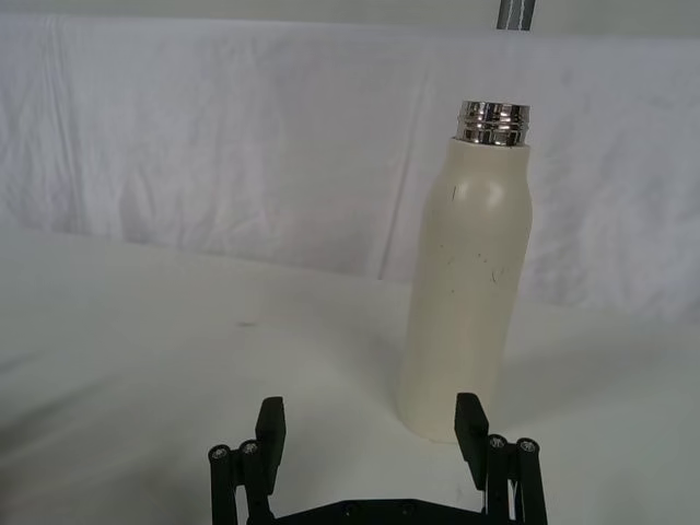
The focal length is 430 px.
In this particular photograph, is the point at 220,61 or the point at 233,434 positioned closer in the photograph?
the point at 233,434

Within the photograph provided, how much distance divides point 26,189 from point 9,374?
1.579 ft

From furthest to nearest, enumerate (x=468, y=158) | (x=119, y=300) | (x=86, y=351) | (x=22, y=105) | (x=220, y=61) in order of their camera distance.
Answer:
(x=22, y=105) → (x=220, y=61) → (x=119, y=300) → (x=86, y=351) → (x=468, y=158)

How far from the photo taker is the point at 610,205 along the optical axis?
1.782 feet

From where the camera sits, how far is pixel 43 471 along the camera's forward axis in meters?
0.275

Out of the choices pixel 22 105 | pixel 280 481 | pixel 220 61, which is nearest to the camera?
pixel 280 481

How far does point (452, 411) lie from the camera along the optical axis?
0.302 meters

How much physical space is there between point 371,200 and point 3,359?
43.9 cm

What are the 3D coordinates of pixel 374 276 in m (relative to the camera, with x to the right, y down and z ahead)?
(0.030, 0.010, 0.636)

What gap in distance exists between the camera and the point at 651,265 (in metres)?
0.562

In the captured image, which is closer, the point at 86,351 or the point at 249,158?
the point at 86,351

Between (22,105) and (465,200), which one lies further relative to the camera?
(22,105)

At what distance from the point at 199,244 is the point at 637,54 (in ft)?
2.086

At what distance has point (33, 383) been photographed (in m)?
0.357

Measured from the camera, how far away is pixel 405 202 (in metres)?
0.589

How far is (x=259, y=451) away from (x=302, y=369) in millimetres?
246

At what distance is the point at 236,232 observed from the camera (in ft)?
2.178

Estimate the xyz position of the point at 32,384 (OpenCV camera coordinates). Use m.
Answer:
(-0.268, 0.096, 0.355)

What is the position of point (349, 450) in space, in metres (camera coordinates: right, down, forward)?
(-0.003, 0.128, 0.304)

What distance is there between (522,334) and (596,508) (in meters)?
0.223

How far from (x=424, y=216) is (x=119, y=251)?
0.537 m

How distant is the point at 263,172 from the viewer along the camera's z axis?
2.032 feet

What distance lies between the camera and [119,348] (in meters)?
0.410
